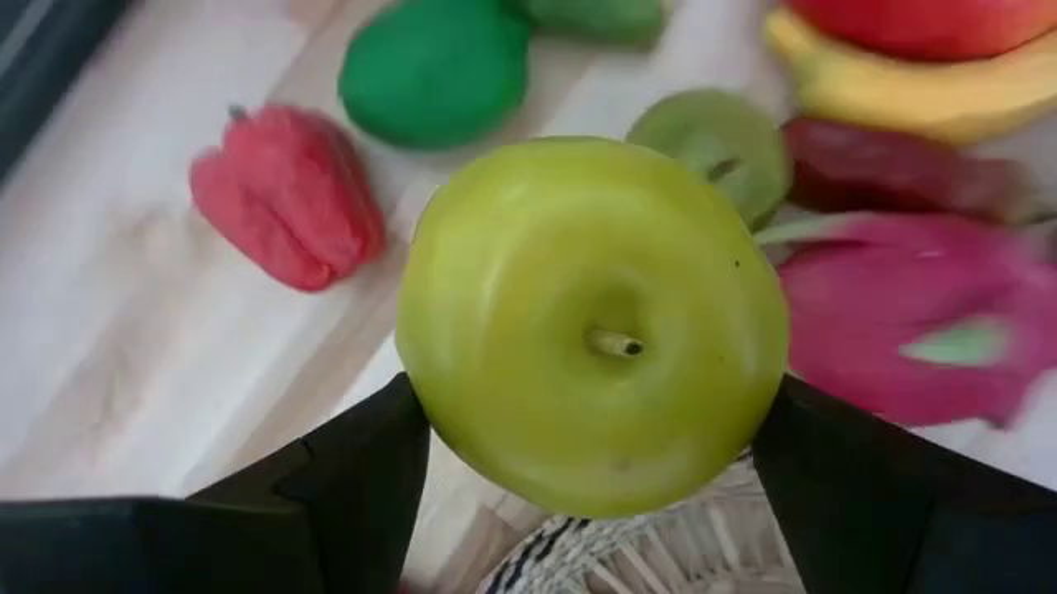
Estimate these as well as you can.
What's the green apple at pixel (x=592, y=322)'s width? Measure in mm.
I'd estimate 68 mm.
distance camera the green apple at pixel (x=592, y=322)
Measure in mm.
The camera is 86 mm from the green apple at pixel (x=592, y=322).
